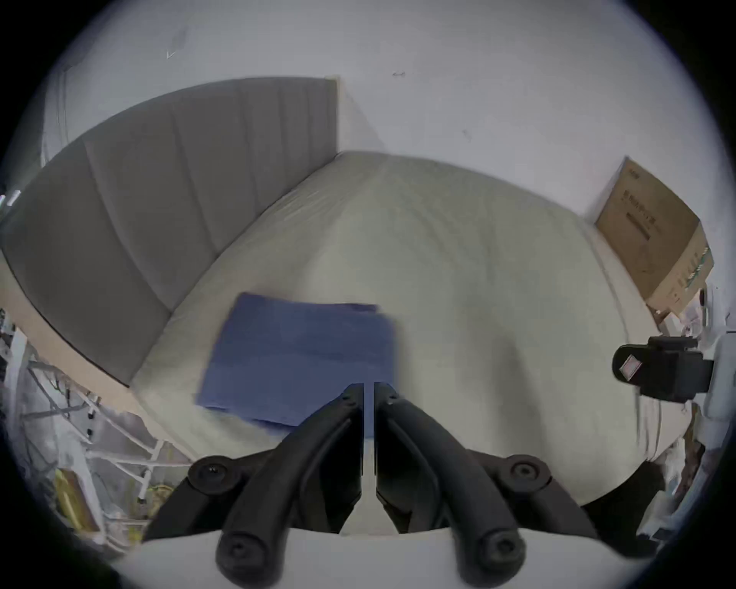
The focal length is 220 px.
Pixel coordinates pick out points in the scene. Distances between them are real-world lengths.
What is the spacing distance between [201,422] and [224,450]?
50 millimetres

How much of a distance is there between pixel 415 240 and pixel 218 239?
0.420 metres

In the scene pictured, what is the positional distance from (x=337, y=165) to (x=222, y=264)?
611 millimetres

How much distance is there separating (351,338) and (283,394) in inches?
4.23

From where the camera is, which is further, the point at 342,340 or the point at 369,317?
the point at 369,317

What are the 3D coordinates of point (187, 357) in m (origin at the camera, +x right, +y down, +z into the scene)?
(-0.271, 0.093, 0.245)

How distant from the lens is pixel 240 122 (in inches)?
12.21

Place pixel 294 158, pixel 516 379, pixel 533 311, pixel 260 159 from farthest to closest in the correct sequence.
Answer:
pixel 294 158 > pixel 260 159 > pixel 533 311 > pixel 516 379

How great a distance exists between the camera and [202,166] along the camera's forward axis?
0.276 metres

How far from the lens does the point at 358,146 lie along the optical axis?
889mm

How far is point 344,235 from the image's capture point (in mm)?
434

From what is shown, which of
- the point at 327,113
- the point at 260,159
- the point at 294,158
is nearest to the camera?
the point at 260,159

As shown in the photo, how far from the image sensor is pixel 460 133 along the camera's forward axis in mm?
731

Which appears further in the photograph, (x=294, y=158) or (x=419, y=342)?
(x=294, y=158)

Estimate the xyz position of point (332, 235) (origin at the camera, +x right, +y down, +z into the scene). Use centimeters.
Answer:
(-7.4, -12.4, 43.4)

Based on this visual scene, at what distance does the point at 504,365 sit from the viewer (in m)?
0.267

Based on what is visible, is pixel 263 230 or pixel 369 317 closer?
pixel 369 317

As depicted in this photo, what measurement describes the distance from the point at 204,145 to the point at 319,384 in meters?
0.445

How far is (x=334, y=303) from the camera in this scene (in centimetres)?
32.3

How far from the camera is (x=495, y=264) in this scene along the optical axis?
0.406 meters

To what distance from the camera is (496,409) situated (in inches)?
8.92

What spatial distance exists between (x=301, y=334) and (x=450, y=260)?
0.991 feet

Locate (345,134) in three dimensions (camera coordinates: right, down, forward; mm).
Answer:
(-110, -768, 855)
